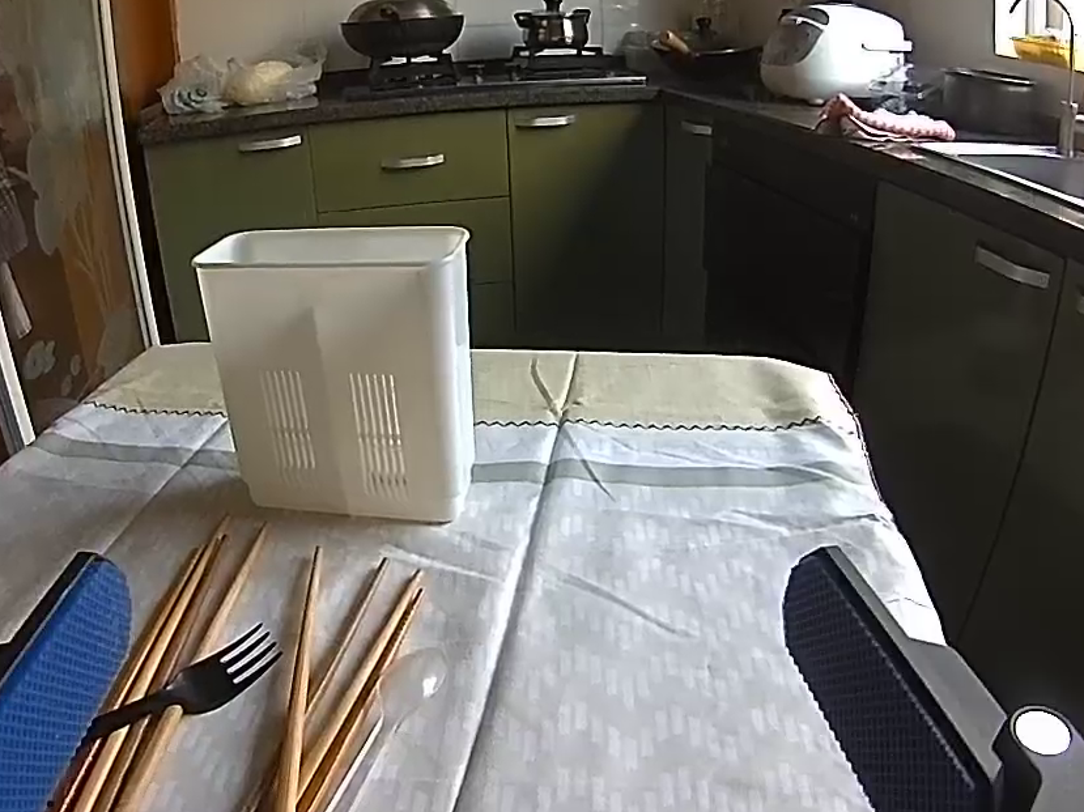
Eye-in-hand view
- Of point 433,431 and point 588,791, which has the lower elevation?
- point 588,791
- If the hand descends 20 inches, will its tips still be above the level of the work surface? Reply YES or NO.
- NO
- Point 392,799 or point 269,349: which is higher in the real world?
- point 269,349
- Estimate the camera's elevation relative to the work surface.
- ~10.7 inches
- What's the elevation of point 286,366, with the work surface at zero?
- ~3.9 inches
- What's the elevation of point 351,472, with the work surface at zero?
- ~1.3 inches
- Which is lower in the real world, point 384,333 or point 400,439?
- point 400,439
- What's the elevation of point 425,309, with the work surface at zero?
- ~5.2 inches
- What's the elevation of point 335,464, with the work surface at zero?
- ~1.5 inches
